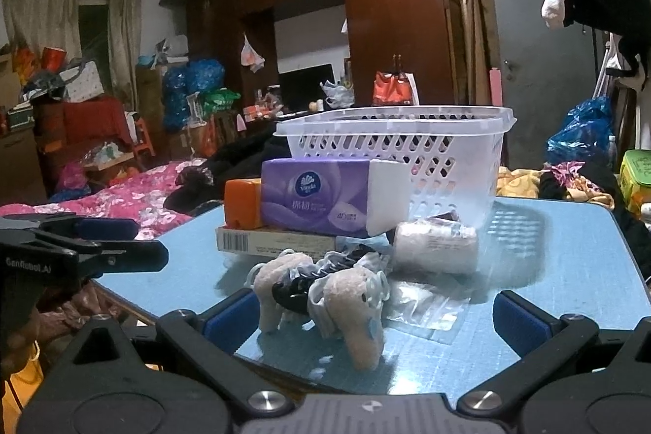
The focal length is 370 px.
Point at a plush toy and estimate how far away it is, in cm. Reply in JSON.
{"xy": [345, 302], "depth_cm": 20.3}
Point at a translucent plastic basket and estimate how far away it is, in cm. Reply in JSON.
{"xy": [451, 146], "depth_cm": 36.4}
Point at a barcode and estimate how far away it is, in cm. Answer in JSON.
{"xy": [235, 242], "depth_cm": 34.0}
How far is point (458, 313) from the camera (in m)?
0.268
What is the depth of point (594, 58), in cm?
226.9
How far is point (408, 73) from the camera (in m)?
2.556
